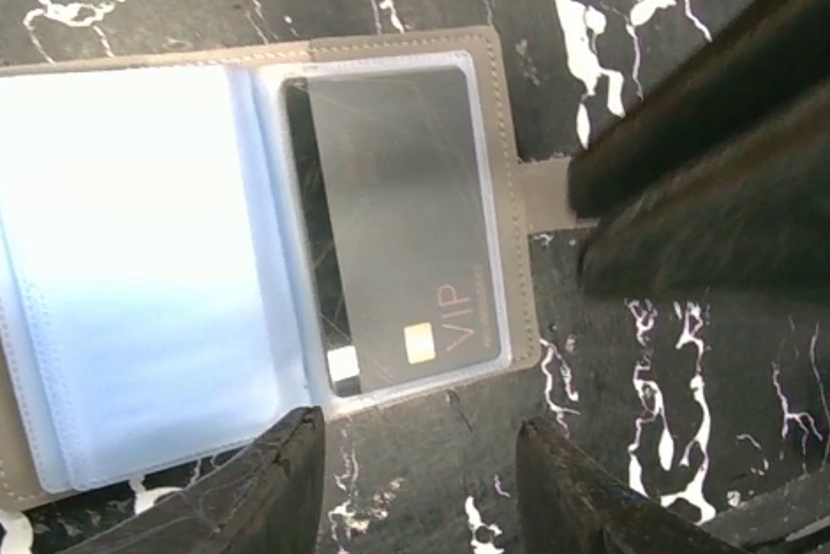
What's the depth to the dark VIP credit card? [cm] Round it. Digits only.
21
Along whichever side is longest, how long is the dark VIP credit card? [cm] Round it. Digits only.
9
